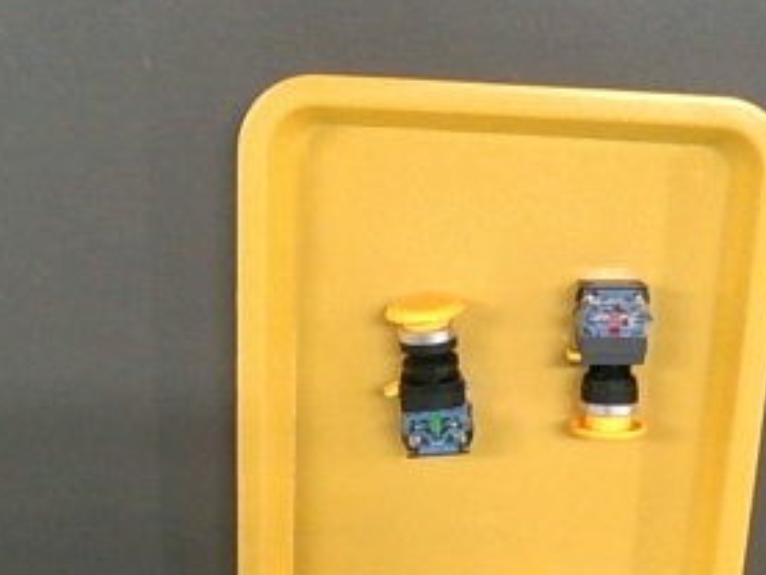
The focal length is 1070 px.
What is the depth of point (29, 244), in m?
0.556
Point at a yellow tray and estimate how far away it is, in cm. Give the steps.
Location: (548, 573)
Edge pixels: (239, 386), (761, 415)
Size in pixels = √((761 − 239)² + (415 − 386)²) = 523 px
True size ≈ 26.3 cm
Depth = focal length × true size / size in pixels = 1070 × 26.3 / 523 = 53.8 cm
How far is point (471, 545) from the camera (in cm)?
58.7
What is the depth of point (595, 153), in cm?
53.0
